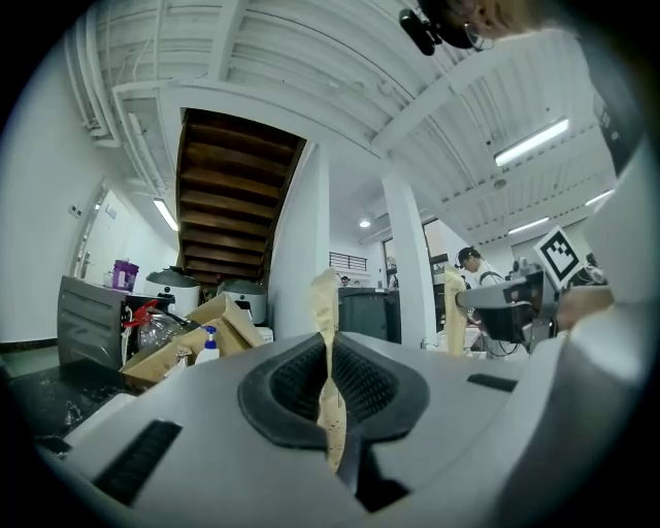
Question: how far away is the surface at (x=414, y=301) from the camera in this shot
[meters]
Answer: About 1.210 m

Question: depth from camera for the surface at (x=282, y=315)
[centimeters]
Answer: About 156.0 cm

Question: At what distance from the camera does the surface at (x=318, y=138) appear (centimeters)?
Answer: About 125.7 cm

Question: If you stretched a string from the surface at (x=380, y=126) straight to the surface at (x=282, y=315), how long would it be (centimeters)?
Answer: About 229.1 cm

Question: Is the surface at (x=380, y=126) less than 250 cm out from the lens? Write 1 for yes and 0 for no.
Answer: 1

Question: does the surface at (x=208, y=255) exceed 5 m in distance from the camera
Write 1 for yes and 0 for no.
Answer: 0

